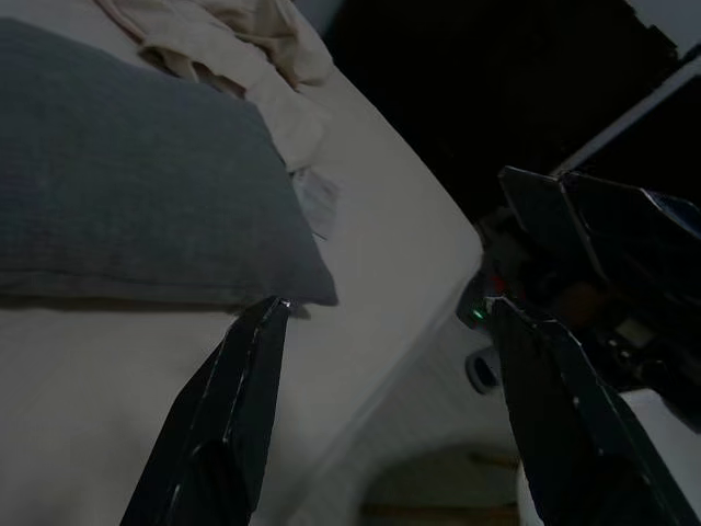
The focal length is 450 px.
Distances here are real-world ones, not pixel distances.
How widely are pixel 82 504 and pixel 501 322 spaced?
0.969 ft

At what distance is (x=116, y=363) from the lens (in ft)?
1.09

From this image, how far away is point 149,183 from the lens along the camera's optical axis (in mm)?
314

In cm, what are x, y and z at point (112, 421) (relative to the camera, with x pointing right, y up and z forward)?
(-16.9, -11.0, 31.0)

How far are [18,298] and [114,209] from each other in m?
0.11

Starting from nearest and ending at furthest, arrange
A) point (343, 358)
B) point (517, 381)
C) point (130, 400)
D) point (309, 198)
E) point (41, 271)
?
1. point (517, 381)
2. point (41, 271)
3. point (130, 400)
4. point (343, 358)
5. point (309, 198)

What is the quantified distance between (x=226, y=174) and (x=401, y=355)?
0.33 meters

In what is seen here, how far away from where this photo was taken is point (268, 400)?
0.305ft

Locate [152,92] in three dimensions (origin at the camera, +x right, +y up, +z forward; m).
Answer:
(-0.178, 0.150, 0.391)

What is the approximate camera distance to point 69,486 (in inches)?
10.87

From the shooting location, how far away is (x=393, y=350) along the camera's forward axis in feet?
1.89

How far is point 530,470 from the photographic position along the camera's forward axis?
86mm

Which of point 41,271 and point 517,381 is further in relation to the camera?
point 41,271

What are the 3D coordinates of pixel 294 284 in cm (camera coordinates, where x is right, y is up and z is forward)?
(-5.5, -1.9, 41.1)

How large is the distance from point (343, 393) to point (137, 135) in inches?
12.34

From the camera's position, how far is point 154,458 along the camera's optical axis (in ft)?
0.22

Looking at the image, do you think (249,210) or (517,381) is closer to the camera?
(517,381)

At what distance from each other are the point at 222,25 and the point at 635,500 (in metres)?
0.79

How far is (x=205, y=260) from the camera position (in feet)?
1.11

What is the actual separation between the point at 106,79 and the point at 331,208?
368 millimetres

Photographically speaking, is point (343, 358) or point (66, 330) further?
point (343, 358)

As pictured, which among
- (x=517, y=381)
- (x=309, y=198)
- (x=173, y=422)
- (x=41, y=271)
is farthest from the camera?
(x=309, y=198)

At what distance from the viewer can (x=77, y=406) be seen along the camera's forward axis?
30.2cm
